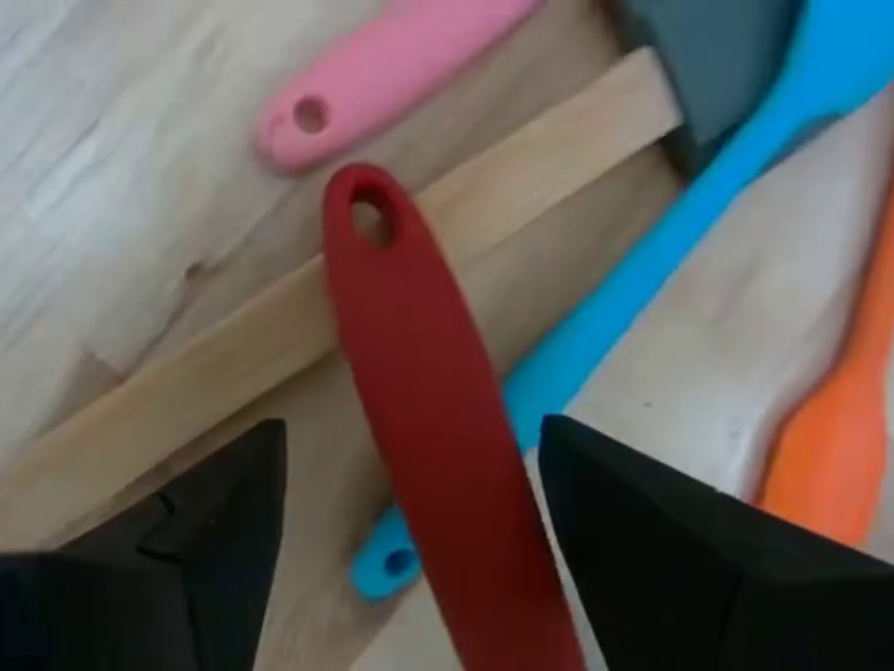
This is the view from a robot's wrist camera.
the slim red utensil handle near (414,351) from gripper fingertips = 19 millimetres
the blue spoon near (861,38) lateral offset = 100 millimetres to the right
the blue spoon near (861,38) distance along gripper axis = 52 millimetres
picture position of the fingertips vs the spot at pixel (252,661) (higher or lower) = higher
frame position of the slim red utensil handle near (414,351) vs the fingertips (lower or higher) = higher
